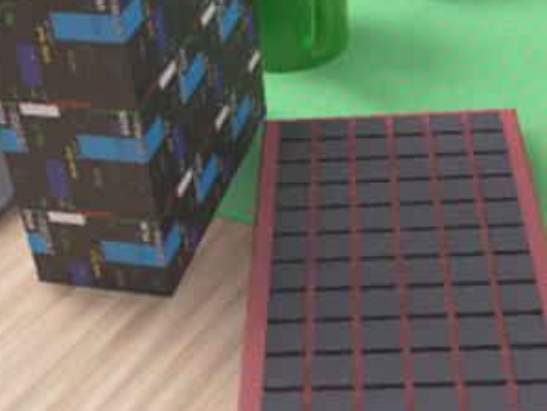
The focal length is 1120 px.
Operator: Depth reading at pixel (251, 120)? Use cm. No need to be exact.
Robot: 58
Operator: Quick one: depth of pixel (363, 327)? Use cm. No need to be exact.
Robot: 45
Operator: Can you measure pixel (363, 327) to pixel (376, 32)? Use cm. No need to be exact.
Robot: 28
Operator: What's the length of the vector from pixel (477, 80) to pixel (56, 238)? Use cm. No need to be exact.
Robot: 26
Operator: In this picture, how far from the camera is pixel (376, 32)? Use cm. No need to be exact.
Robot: 68
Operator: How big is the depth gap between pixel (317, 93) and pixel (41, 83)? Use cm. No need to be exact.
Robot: 18
